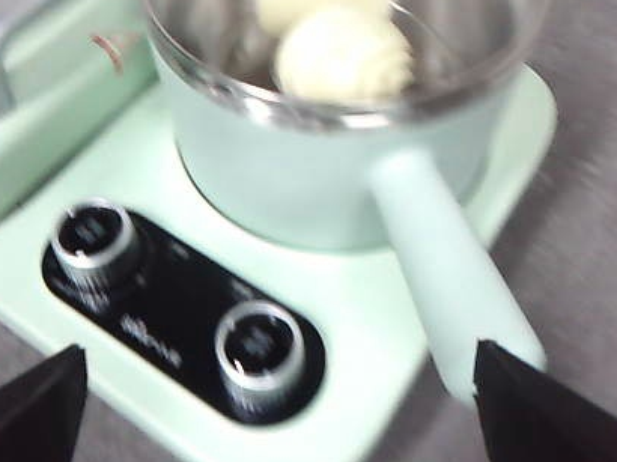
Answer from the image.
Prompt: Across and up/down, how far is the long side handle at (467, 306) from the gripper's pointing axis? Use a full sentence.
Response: To center the long side handle at (467, 306) on the tool axis, the gripper moves 2.2 inches right and 1.3 inches down.

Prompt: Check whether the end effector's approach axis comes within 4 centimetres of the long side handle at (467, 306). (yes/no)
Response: No

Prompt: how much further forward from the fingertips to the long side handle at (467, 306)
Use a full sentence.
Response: The approach-axis offset between the TCP and the long side handle at (467, 306) is 3.1 inches.

